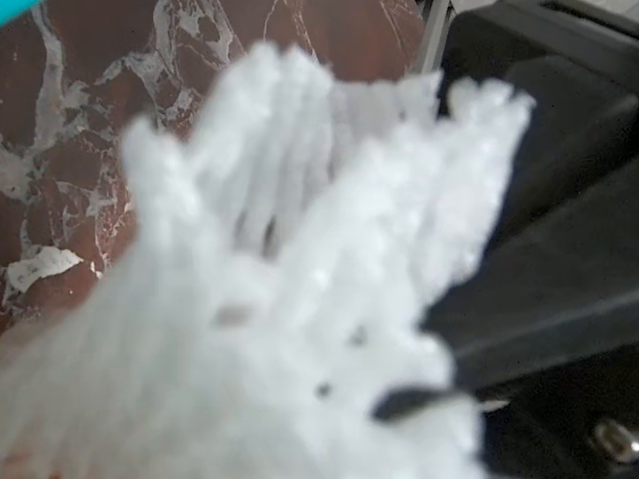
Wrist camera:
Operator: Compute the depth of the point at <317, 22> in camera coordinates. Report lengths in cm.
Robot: 35.8 cm.
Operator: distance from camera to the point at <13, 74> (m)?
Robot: 0.173 m.
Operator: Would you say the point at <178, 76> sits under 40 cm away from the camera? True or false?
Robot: True.
